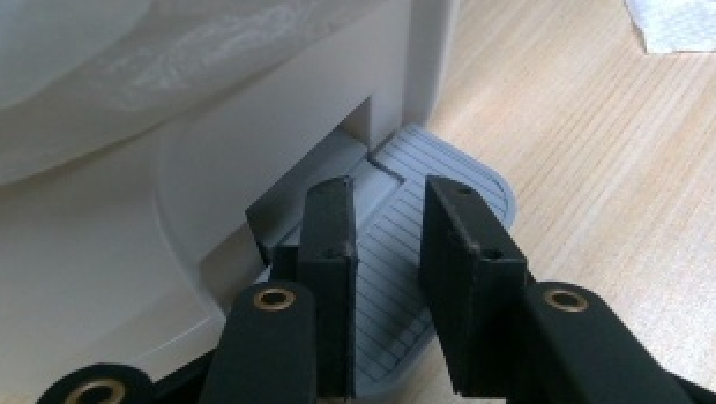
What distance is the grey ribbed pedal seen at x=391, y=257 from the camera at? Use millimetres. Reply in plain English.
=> Along the camera's viewing axis, the grey ribbed pedal seen at x=391, y=257 is 112 millimetres out.
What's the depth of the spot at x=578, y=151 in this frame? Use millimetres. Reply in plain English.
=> Relative to the camera, the spot at x=578, y=151 sits at a depth of 144 millimetres.
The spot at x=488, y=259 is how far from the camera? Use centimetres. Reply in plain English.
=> In camera coordinates, the spot at x=488, y=259 has a depth of 7.0 centimetres.
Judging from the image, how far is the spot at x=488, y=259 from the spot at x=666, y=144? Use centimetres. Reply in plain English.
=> The actual distance between the spot at x=488, y=259 and the spot at x=666, y=144 is close to 10.4 centimetres.
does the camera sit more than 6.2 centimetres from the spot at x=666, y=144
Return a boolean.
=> true
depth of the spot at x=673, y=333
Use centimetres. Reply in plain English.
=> Looking through the camera, the spot at x=673, y=333 is about 11.3 centimetres away.
